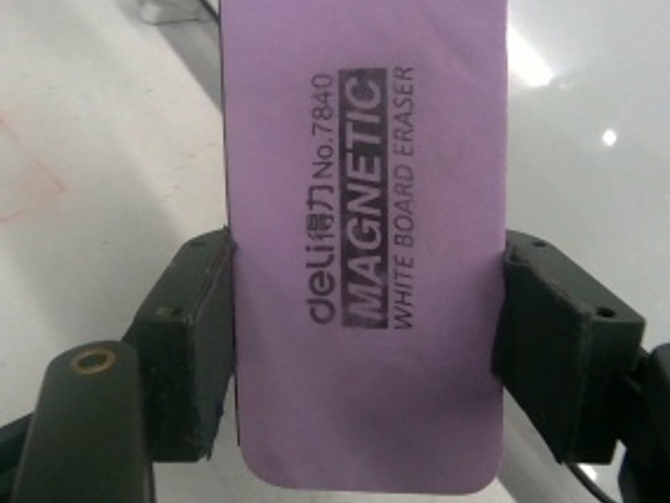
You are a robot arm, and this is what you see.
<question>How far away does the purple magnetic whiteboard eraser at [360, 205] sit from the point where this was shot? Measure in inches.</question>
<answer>3.3 in.</answer>
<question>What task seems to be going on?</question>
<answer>Wiping a whiteboard</answer>
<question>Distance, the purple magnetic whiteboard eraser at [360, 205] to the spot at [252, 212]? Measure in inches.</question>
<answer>0.7 in.</answer>
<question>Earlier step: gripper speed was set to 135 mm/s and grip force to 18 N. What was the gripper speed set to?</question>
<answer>135 mm/s</answer>
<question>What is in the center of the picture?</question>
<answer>A purple whiteboard eraser</answer>
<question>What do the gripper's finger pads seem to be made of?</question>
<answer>They seem to be made of black rubber or plastic.</answer>
